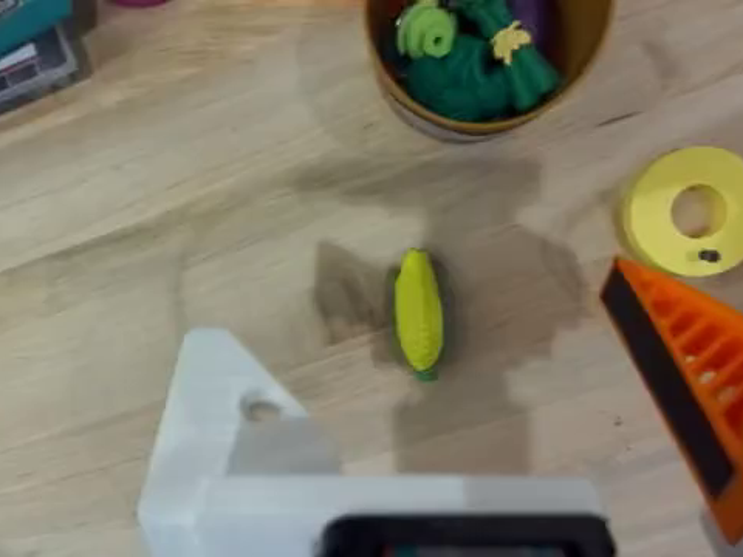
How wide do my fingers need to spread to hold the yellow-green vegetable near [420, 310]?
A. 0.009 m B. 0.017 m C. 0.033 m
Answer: C.
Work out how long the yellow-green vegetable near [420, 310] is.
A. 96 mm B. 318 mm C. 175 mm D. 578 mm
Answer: A.
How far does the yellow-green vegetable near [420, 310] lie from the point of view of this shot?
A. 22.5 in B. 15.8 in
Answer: B.
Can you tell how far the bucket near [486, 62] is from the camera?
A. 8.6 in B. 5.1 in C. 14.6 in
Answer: C.
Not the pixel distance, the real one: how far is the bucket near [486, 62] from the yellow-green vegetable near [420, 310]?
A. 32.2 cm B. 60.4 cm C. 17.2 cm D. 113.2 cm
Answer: C.
